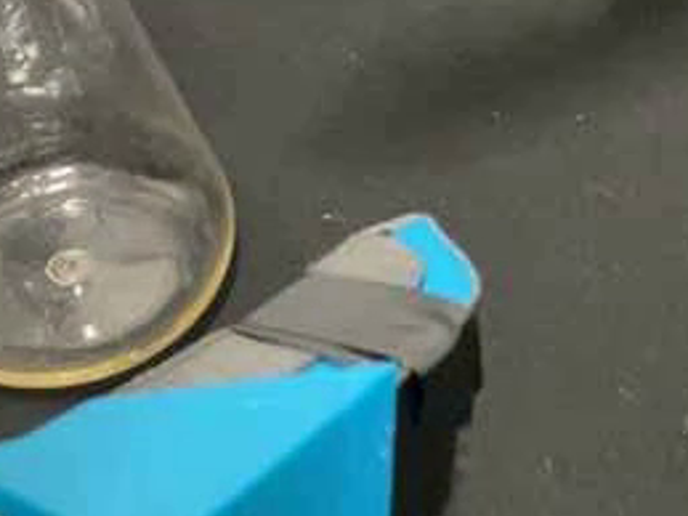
**How far does the camera sit from the spot at pixel [559, 134], in mm?**
approx. 322 mm

**distance from the spot at pixel [498, 246] to the spot at pixel [298, 155], in mm?**
approx. 60 mm

**Guess how far the spot at pixel [498, 246] is from the lens. [mm]**
approx. 293 mm

**What's the depth of the spot at pixel [298, 155] in this frame, in mm?**
approx. 317 mm

**Determine the distance from the spot at pixel [314, 203] to the spot at pixel [197, 75]. [mm]**
approx. 66 mm

